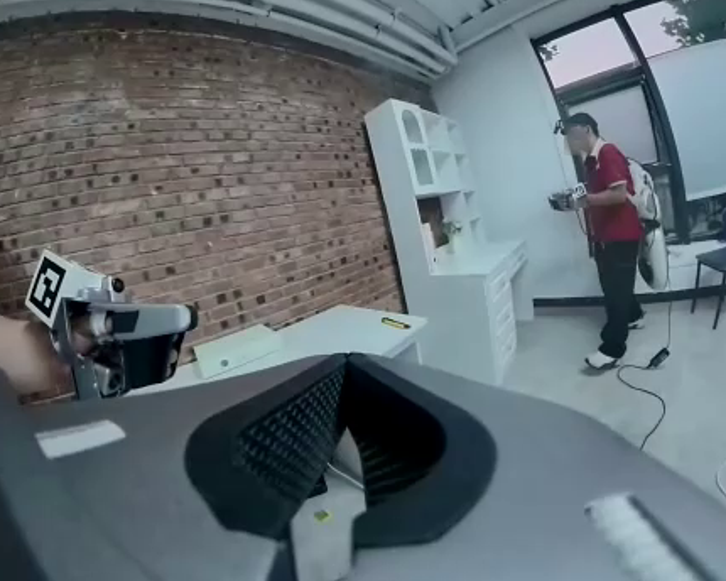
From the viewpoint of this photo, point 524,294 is 2.09 m away.
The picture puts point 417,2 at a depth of 1.25 m.
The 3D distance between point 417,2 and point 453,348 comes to 2.73 m.
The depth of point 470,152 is 2.19 m.
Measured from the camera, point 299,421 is 0.08 m away.
